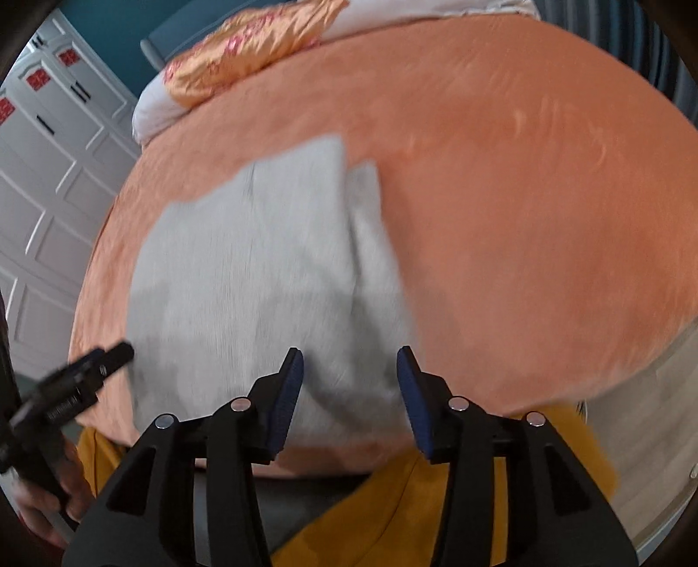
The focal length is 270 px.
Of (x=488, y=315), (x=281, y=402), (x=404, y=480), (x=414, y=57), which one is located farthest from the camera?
(x=414, y=57)

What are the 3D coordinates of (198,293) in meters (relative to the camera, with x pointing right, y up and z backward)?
(-0.109, -0.007, -0.173)

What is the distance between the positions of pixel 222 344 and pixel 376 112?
0.327 m

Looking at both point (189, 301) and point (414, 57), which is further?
point (414, 57)

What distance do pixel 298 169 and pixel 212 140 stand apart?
444mm

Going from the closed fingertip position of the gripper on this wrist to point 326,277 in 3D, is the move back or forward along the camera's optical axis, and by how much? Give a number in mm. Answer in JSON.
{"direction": "forward", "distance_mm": 28}

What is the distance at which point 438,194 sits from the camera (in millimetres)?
217

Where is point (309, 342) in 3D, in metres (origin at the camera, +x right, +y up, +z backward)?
(-0.021, -0.032, -0.144)

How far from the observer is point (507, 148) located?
214mm

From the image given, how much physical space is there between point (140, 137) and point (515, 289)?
142.6cm

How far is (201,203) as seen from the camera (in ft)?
0.753

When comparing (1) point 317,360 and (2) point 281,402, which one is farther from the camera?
(1) point 317,360

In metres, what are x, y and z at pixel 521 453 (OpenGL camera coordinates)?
(0.051, -0.050, -0.055)

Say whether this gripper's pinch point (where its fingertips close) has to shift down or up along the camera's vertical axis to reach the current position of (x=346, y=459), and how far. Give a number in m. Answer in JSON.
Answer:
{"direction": "down", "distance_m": 0.085}

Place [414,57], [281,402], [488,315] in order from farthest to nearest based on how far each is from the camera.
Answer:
1. [414,57]
2. [488,315]
3. [281,402]

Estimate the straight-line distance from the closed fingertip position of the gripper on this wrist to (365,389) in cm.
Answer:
2.4

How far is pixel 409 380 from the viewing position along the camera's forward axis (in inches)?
3.87

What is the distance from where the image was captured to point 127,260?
40.4 centimetres

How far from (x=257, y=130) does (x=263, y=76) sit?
43.2 cm

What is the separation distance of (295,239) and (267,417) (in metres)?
0.122

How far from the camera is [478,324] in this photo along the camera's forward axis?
6.42 inches

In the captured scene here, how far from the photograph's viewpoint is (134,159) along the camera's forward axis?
1316mm

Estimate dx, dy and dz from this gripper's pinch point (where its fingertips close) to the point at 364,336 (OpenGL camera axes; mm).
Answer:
(7, 7, -16)

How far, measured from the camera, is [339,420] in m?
0.137

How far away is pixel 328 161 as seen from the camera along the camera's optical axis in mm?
195

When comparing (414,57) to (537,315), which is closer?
(537,315)

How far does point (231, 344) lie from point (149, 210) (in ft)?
1.702
